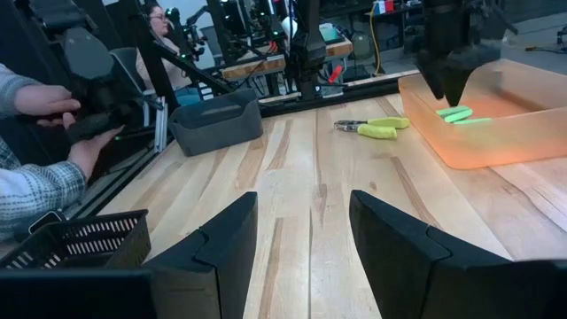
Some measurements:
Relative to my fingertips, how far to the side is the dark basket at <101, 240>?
0.244 meters left
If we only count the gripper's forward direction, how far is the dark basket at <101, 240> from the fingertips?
0.212 meters
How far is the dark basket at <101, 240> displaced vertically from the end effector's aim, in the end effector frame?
0.170 meters down
